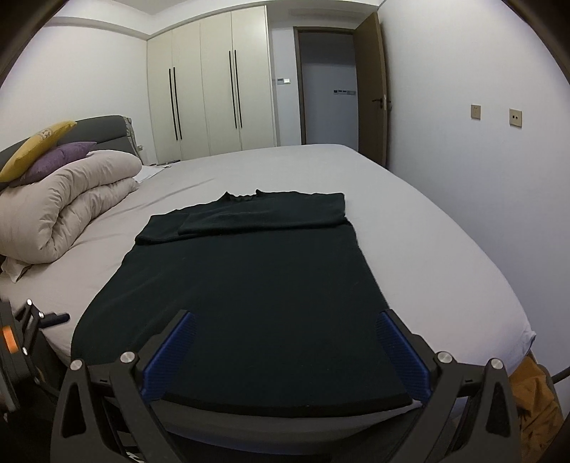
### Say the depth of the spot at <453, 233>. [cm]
~39.1 centimeters

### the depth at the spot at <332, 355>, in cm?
~20.8 centimeters

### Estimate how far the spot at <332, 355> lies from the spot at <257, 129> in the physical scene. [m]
~2.620 meters

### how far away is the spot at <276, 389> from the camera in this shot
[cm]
~17.8 centimeters

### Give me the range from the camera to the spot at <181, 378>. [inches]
~7.2 inches

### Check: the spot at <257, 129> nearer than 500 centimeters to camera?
Yes

